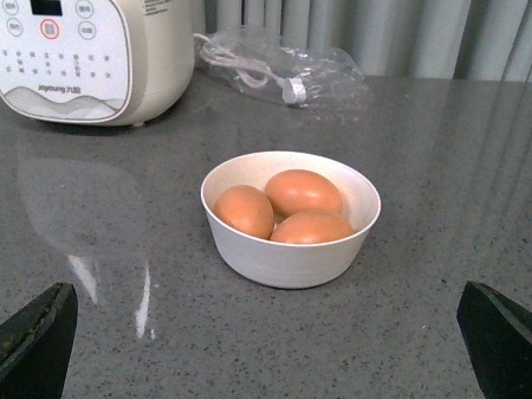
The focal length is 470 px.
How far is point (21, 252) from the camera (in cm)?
33.2
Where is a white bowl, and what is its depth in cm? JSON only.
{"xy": [289, 266], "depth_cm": 27.8}
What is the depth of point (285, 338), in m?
0.27
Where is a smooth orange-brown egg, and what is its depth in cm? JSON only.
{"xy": [294, 191], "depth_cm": 33.3}
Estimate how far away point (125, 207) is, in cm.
38.3
